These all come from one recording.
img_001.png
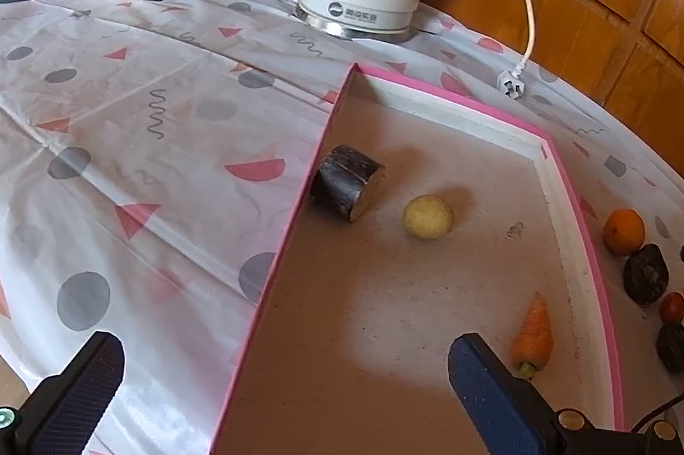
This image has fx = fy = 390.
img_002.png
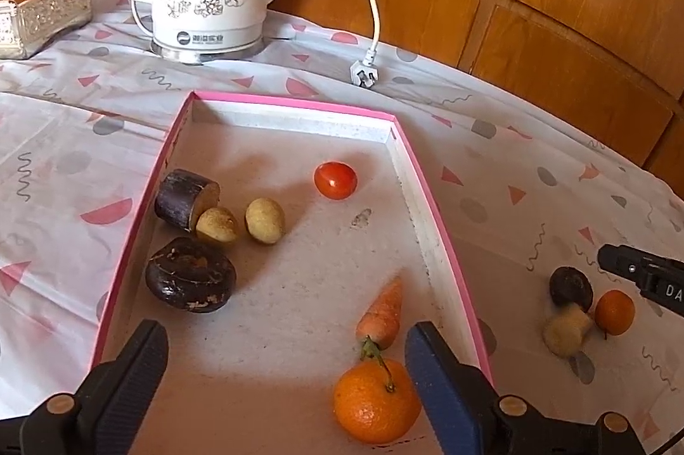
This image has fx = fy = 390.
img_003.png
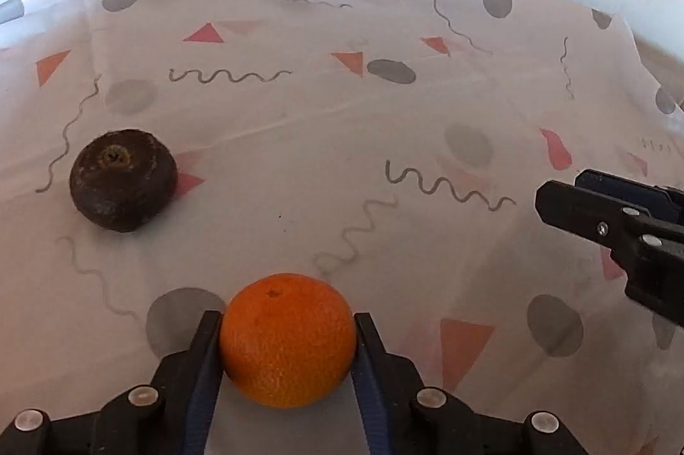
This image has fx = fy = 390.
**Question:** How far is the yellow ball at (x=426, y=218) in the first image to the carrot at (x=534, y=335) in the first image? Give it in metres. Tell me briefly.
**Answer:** Roughly 0.089 m in a straight line.

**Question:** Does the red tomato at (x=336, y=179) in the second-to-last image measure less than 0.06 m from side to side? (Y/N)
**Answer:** Y.

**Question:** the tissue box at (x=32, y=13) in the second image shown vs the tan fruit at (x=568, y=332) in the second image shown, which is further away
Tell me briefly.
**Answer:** That's the tissue box.

